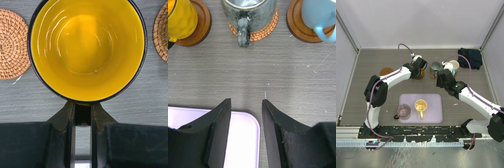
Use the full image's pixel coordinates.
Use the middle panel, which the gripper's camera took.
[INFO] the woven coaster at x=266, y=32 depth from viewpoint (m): 0.285
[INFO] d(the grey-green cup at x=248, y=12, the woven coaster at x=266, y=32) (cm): 8.7
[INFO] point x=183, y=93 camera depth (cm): 29.8
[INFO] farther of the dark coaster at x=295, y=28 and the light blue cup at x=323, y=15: dark coaster
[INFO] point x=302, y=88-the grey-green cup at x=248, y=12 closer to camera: grey-green cup at x=248, y=12
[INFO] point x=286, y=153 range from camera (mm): 61
